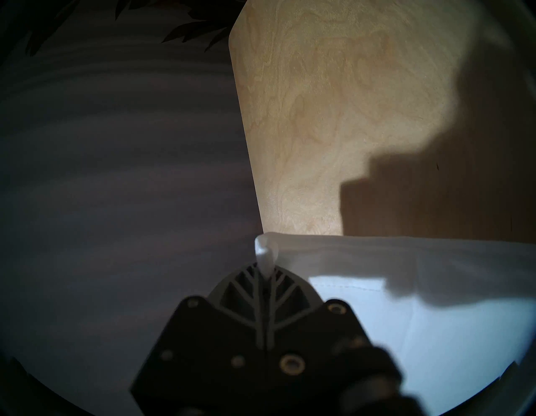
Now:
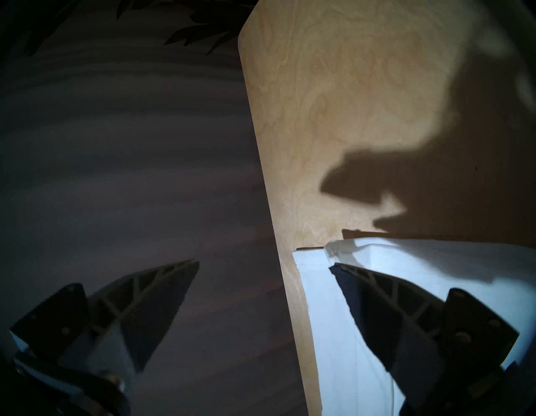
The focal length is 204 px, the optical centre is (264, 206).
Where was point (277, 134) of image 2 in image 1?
[262, 133]
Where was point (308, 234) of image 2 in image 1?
[291, 228]
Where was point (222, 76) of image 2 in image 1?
[220, 71]
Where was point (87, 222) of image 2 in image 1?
[89, 216]
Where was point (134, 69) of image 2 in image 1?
[133, 67]
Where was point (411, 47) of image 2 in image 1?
[379, 47]
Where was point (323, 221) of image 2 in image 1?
[303, 216]
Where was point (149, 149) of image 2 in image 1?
[148, 145]
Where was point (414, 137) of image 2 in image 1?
[380, 137]
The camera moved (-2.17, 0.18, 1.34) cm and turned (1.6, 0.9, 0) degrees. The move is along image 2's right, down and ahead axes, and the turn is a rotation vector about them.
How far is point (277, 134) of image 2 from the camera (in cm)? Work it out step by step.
Same point in image 1: (262, 133)
Lens distortion: small
Corrected for the turn = (262, 133) rotated by (-1.6, -0.9, 0) degrees = (259, 139)
Parallax in x = 259 − 277 = -18 px
Pixels from centre = 259 − 264 = -5 px
Depth = (focal length × move right − pixels from centre × move ahead) / parallax = (204 × (-2.17) − (-5) × 1.34) / (-18) = (-442.68 − (-6.7)) / (-18) = -435.98 / (-18) = 24.2 cm
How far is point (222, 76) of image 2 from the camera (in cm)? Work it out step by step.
Same point in image 1: (220, 71)
Lens distortion: too large to triangulate
Estimated depth ≈ 81.5 cm
